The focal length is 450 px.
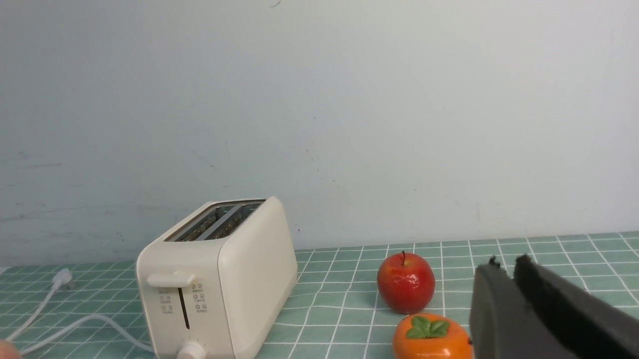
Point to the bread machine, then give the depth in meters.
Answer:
(219, 278), 0.504 meters

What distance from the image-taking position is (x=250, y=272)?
1.799ft

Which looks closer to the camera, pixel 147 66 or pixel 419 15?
pixel 419 15

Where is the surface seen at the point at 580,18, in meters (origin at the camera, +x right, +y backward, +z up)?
(0.362, -0.655, 0.245)

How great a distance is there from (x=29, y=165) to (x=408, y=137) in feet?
2.58

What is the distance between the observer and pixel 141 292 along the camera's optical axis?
1.764ft

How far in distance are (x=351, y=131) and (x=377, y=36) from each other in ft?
0.53

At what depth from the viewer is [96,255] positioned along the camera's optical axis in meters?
1.00

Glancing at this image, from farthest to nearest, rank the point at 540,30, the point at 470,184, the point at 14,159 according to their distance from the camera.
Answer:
the point at 14,159, the point at 470,184, the point at 540,30

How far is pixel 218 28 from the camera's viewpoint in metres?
0.76

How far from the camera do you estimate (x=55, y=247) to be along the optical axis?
101.8 centimetres

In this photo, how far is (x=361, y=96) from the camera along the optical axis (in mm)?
756

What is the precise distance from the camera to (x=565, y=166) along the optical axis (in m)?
0.73

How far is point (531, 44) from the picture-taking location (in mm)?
679

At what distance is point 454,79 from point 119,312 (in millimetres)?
671

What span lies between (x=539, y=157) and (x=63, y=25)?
0.86 meters

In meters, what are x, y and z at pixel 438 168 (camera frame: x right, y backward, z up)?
(0.187, -0.776, 0.033)

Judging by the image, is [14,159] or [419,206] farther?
[14,159]
